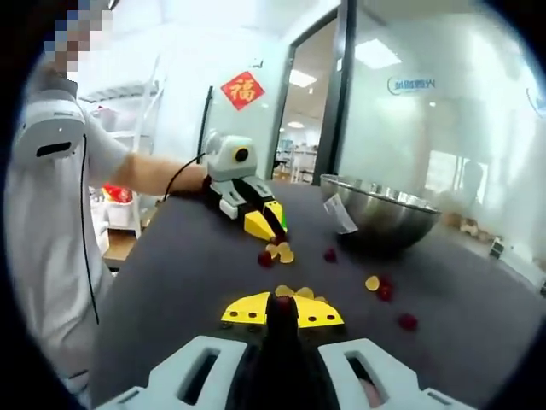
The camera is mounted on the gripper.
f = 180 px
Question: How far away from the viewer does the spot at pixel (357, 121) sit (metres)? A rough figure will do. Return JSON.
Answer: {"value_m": 0.76}

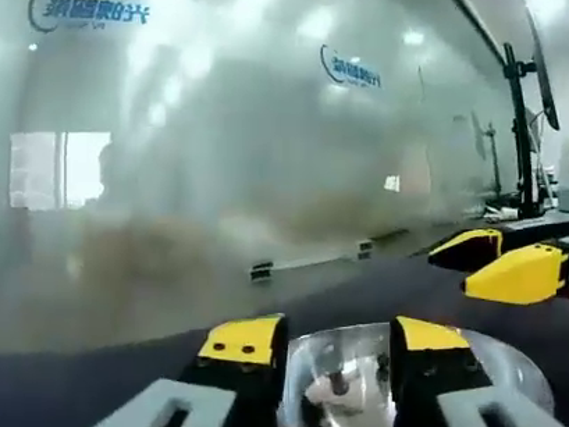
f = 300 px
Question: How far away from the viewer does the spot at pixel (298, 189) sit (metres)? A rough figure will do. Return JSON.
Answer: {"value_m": 0.63}

